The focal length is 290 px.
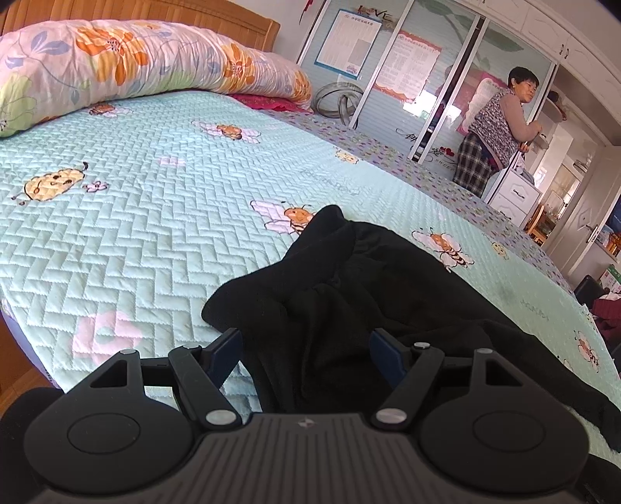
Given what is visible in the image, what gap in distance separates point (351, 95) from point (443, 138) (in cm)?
87.4

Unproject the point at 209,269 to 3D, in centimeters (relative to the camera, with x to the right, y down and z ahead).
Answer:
(-9.0, 0.6, 26.1)

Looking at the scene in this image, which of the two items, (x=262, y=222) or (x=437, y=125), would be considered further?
(x=437, y=125)

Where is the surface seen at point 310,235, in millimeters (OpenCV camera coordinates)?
(5, -32, 341)

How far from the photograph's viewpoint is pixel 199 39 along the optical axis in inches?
25.80

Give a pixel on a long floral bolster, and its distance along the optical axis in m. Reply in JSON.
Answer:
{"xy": [128, 62], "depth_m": 0.456}

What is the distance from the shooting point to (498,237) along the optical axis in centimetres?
92.4

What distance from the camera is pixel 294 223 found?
1.315ft

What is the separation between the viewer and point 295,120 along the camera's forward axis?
1.127 meters

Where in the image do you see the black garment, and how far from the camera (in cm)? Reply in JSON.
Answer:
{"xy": [349, 294], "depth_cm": 26.9}

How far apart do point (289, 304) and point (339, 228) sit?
13.9 cm

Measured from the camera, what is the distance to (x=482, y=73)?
164.0 cm

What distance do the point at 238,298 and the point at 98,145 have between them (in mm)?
414

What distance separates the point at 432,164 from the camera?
7.177ft

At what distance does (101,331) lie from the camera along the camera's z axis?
162mm

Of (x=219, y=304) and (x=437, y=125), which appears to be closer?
(x=219, y=304)

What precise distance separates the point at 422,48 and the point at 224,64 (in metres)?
1.938

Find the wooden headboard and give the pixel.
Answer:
[155,12]

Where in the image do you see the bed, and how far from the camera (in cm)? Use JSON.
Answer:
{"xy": [155, 216], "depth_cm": 29.3}

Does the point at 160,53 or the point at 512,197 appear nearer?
the point at 160,53

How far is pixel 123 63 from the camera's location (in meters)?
0.442
